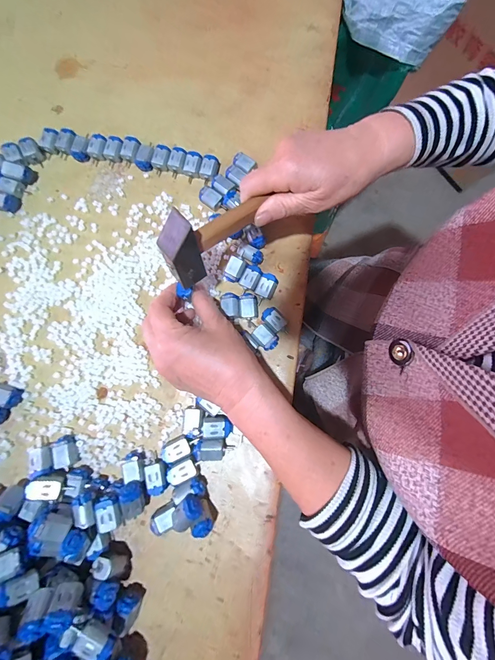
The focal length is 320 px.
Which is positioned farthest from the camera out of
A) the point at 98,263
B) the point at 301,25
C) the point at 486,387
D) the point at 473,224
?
the point at 301,25

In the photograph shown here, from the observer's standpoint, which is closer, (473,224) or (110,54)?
(473,224)

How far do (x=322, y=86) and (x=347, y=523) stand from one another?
502 millimetres

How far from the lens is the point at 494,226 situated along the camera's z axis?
224 mm

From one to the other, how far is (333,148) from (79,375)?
331 mm

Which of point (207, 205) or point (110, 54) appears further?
point (110, 54)

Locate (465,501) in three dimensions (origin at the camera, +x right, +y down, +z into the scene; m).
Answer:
(0.147, 0.113, 0.208)

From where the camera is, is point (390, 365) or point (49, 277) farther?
point (49, 277)

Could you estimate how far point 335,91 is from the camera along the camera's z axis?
53.0cm

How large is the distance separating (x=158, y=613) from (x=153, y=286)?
30.8 cm

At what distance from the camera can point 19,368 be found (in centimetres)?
35.4

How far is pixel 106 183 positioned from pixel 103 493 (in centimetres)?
33.9

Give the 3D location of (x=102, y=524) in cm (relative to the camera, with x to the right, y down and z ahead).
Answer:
(-12.3, 16.5, 29.6)

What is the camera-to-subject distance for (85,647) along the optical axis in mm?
270

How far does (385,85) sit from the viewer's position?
48.5 centimetres

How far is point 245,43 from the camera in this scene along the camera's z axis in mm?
413

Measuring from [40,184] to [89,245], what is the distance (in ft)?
0.35

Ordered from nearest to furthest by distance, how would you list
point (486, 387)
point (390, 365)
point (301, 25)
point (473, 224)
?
1. point (486, 387)
2. point (473, 224)
3. point (390, 365)
4. point (301, 25)

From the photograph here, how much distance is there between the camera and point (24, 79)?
0.42 metres

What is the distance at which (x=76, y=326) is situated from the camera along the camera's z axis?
0.36 m

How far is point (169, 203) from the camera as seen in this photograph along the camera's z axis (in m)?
0.38

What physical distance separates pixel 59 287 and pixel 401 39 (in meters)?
0.57

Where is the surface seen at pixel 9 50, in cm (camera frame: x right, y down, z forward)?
(-31.4, -37.4, 42.4)
